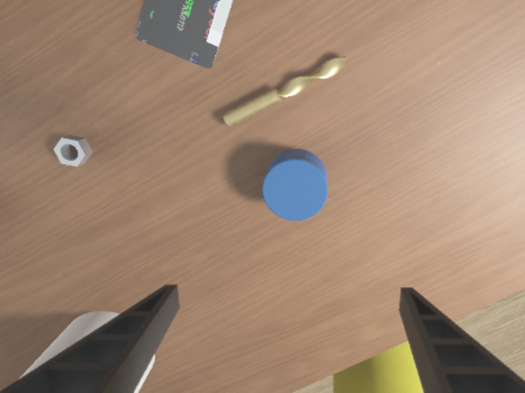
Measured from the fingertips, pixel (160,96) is 193 mm away.
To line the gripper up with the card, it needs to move 75 mm left.
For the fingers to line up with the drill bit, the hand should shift 12 mm left.
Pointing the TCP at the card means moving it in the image up.
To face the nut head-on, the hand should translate 172 mm left and 24 mm up.
